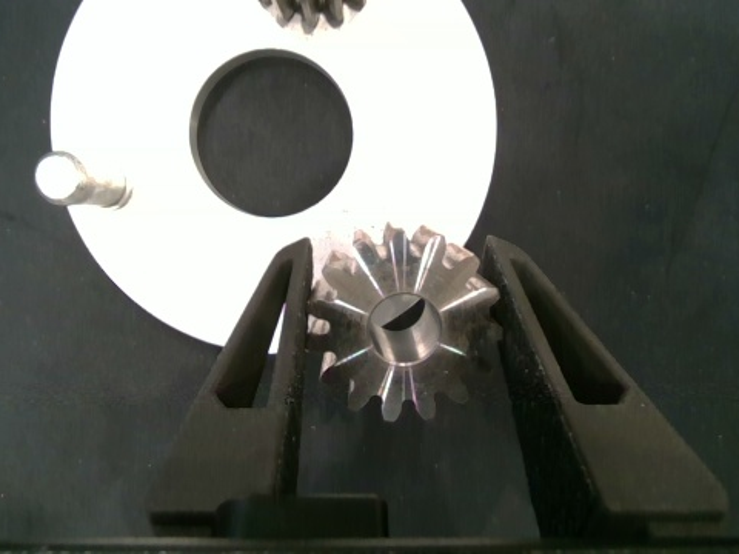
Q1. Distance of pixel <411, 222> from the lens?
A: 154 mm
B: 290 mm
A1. A: 154 mm

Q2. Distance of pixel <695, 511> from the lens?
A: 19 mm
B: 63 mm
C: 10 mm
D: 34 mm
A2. B: 63 mm

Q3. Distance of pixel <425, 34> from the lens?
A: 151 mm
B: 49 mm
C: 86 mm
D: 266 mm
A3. A: 151 mm

